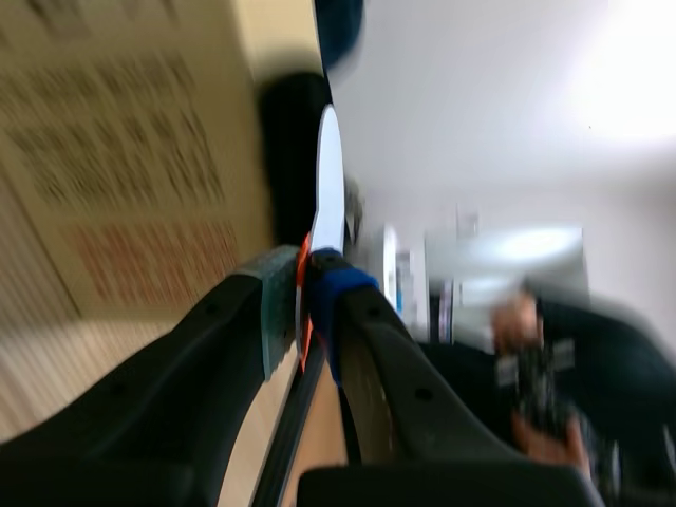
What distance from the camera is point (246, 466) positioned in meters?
0.345

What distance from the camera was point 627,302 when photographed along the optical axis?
2135 mm

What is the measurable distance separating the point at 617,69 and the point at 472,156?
0.722 meters

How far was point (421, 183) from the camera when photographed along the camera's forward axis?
7.654 ft

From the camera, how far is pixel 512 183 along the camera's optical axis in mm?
2266

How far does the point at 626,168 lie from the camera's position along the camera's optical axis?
2.020 m

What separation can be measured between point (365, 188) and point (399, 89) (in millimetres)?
929

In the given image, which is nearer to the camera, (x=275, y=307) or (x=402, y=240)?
(x=275, y=307)

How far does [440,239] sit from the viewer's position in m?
2.545

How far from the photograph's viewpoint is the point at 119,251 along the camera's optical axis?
152 mm

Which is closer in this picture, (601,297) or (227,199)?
(227,199)

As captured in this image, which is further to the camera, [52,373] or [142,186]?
[52,373]

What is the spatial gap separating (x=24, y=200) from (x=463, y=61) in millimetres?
1496

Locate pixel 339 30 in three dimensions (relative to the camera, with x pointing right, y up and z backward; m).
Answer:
(-0.007, 0.301, -0.559)

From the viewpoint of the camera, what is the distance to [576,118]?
5.451 ft

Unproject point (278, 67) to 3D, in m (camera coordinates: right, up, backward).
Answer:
(-0.021, 0.059, -0.132)

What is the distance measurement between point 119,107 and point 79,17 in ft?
0.078
